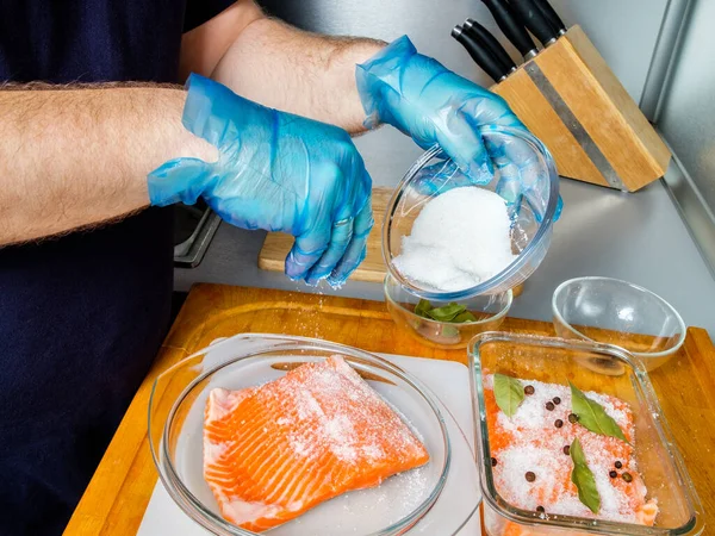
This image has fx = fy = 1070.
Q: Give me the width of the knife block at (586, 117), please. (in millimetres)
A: Roughly 111 millimeters.
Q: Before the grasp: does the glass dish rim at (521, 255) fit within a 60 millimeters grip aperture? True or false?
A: false
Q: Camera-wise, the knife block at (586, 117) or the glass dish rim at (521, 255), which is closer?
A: Pretty sure it's the glass dish rim.
